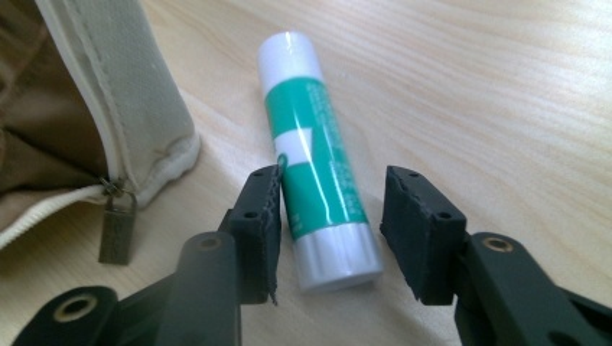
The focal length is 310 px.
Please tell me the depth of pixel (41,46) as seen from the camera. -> Roughly 2.8 inches from the viewpoint.
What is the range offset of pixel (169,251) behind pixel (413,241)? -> Just about 1.5 inches.
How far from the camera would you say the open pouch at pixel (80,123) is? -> 3.3 inches, roughly.
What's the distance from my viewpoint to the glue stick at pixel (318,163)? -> The camera is 4.0 inches from the glue stick at pixel (318,163).
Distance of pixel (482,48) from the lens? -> Its depth is about 6.0 inches.
